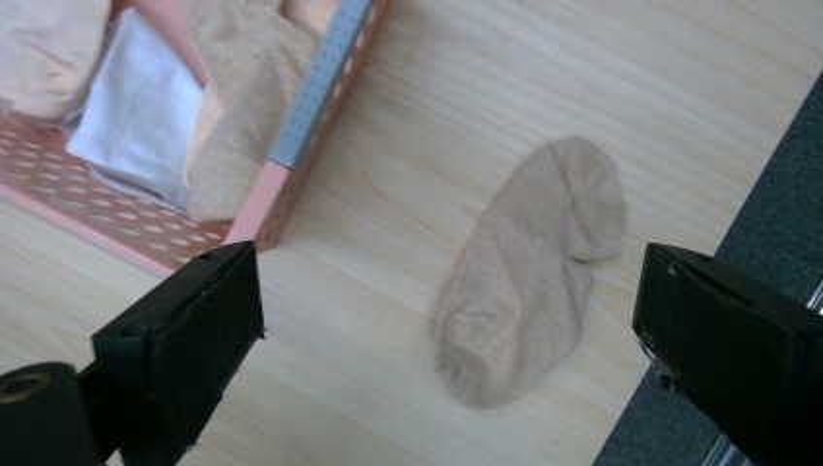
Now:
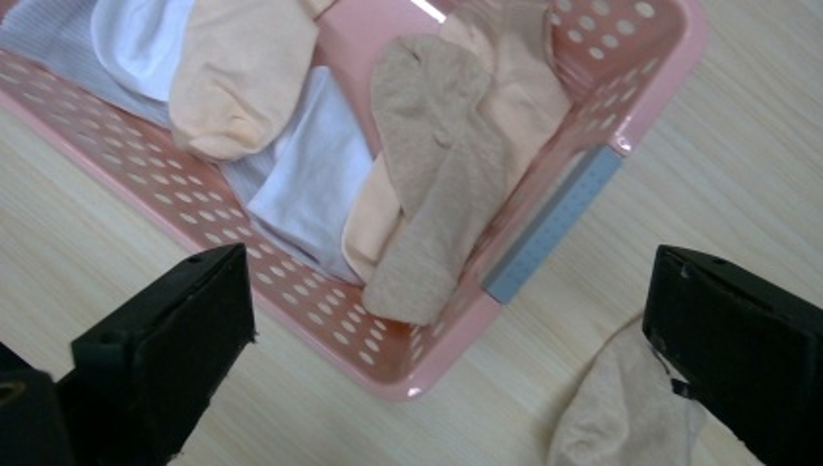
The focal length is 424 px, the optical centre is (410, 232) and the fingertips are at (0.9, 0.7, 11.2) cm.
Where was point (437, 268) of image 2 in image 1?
[244, 160]
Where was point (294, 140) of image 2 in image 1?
[102, 77]
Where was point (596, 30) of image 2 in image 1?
out of view
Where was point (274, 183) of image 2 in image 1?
[89, 122]
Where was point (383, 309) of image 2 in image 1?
[200, 212]
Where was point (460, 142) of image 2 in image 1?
[270, 48]
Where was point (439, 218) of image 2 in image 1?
[242, 114]
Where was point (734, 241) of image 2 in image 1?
[582, 90]
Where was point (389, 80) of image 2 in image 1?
[196, 8]
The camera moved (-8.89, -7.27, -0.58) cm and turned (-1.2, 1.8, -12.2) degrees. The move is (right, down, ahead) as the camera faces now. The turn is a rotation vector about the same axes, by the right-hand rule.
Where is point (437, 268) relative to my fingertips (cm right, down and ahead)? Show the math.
Same point in image 1: (244, 160)
Lens distortion: small
With the camera's turn undone = (244, 160) rotated by (1.2, -1.8, 12.2) degrees = (248, 114)
Disparity in x = 248 - 437 = -189 px
Pixels from centre = 248 - 410 = -162 px
Depth = (focal length · move right - pixels from centre · move ahead) / disparity = (424 · (-8.89) - (-162) · (-0.58)) / (-189) = (-3769.36 - 93.96) / (-189) = -3863.32 / (-189) = 20.4 cm
Right of the camera = (x - centre x) · depth / focal length = (437 - 410) · 20.4 / 424 = 1.3 cm
Down from the camera = (y - centre y) · depth / focal length = (268 - 232) · 20.4 / 424 = 1.7 cm
Offset = (right, down, depth) - fingertips = (1.3, 1.7, 20.4) - (0.9, 0.7, 11.2) = (0.4, 1.0, 9.2) cm
Between the fingers? no
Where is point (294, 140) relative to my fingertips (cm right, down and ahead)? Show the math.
Same point in image 1: (102, 77)
Lens distortion: small
With the camera's turn undone = (102, 77) rotated by (1.2, -1.8, 12.2) degrees = (121, -2)
Disparity in x = 121 - 294 = -173 px
Pixels from centre = 121 - 410 = -289 px
Depth = (focal length · move right - pixels from centre · move ahead) / disparity = (424 · (-8.89) - (-289) · (-0.58)) / (-173) = (-3769.36 - 167.62) / (-173) = -3936.98 / (-173) = 22.8 cm
Right of the camera = (x - centre x) · depth / focal length = (294 - 410) · 22.8 / 424 = -6.2 cm
Down from the camera = (y - centre y) · depth / focal length = (140 - 232) · 22.8 / 424 = -4.9 cm
Offset = (right, down, depth) - fingertips = (-6.2, -4.9, 22.8) - (0.9, 0.7, 11.2) = (-7.1, -5.6, 11.6) cm
Between the fingers? no
